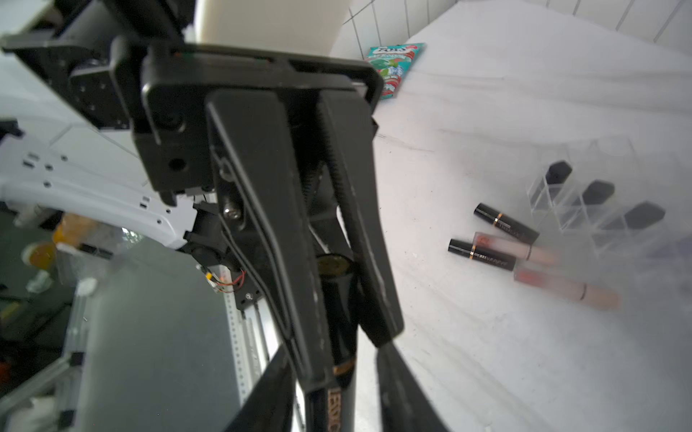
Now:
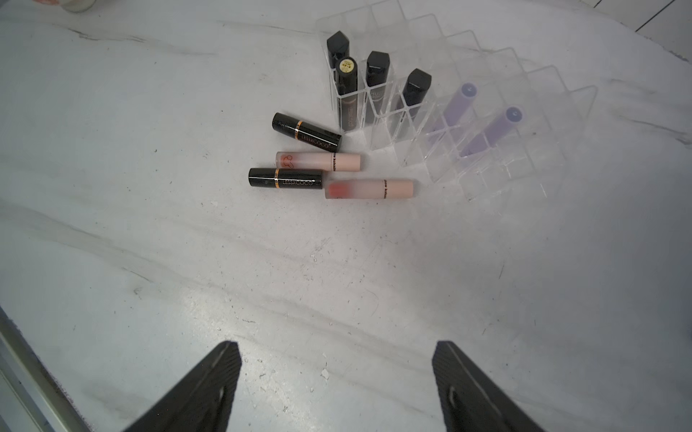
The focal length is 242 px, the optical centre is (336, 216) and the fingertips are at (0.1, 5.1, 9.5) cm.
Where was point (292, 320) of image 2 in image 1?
[463, 369]
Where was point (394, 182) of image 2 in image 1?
[596, 289]
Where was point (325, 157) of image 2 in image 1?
[520, 247]
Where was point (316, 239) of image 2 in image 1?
[498, 311]
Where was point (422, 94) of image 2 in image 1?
[651, 223]
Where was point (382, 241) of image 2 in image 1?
[571, 339]
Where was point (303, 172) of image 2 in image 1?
[497, 254]
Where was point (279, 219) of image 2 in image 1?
[465, 283]
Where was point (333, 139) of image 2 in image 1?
[532, 235]
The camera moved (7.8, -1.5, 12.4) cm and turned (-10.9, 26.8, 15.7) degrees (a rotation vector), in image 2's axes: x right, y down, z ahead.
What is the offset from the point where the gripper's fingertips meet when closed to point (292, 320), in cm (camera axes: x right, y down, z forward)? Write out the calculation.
Same point in image 1: (463, 369)
Lens distortion: small
With the camera's turn undone = (463, 369) rotated by (10.9, -26.8, -15.7) degrees = (359, 278)
Parallax in x = 359 − 292 = 67 px
Pixels from centre = 359 − 336 = 23 px
Depth = (focal length × move right − pixels from centre × move ahead) / parallax = (242 × 7.8 − 23 × 12.4) / 67 = (1887.6 − 285.2) / 67 = 1602.4 / 67 = 23.9 cm
Right of the camera ≈ -4.3 cm
Down from the camera ≈ 9.7 cm
Offset = (right, down, depth) − fingertips = (-4.3, 9.7, 23.9) − (0.1, 5.1, 9.5) = (-4.4, 4.6, 14.4) cm
Between the fingers? no
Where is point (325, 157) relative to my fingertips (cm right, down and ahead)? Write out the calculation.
Same point in image 1: (520, 247)
Lens distortion: small
With the camera's turn undone = (520, 247) rotated by (10.9, -26.8, -15.7) degrees = (378, 171)
Parallax in x = 378 − 325 = 53 px
Pixels from centre = 378 − 336 = 42 px
Depth = (focal length × move right − pixels from centre × move ahead) / parallax = (242 × 7.8 − 42 × 12.4) / 53 = (1887.6 − 520.8) / 53 = 1366.8 / 53 = 25.8 cm
Right of the camera ≈ -1.2 cm
Down from the camera ≈ -5.8 cm
Offset = (right, down, depth) − fingertips = (-1.2, -5.8, 25.8) − (0.1, 5.1, 9.5) = (-1.3, -10.9, 16.3) cm
Between the fingers? no
